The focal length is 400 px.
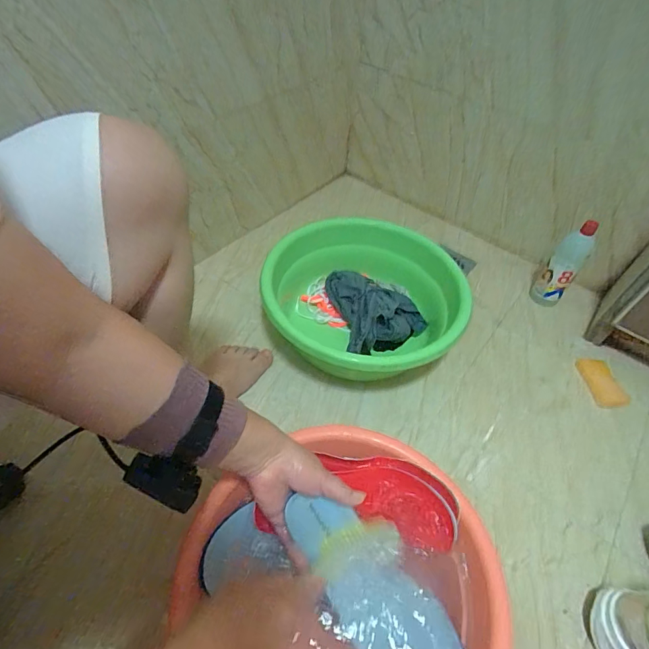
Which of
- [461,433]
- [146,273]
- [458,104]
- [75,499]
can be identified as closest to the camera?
[146,273]

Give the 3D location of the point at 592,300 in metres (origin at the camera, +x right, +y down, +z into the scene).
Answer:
(0.603, -0.053, 0.918)

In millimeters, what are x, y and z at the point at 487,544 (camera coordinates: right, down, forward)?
(185, 250, 458)

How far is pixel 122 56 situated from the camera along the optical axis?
576mm

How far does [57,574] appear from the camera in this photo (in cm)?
50.9

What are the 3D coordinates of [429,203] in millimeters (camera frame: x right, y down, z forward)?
(285, -328, 1109)

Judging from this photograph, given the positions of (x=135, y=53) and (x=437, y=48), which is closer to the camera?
(x=135, y=53)

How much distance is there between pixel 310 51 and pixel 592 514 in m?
1.01

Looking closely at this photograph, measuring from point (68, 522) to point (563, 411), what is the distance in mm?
798

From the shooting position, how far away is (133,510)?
0.57 metres

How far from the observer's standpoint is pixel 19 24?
18.33 inches

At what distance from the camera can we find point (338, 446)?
53.4 centimetres

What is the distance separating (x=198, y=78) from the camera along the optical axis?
683 mm

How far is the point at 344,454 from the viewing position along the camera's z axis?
0.53 m

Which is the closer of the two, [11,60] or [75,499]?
[11,60]

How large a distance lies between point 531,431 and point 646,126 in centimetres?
59.0

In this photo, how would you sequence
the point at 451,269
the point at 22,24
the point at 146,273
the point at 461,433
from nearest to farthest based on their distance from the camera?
the point at 146,273 → the point at 22,24 → the point at 461,433 → the point at 451,269

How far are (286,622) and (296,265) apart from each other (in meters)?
0.56

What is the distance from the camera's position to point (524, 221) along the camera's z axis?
0.96 m

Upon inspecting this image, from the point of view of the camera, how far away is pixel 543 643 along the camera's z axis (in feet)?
1.63

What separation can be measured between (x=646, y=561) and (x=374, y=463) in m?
0.41

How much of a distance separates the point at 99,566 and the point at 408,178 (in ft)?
3.50

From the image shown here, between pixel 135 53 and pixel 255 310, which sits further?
pixel 255 310
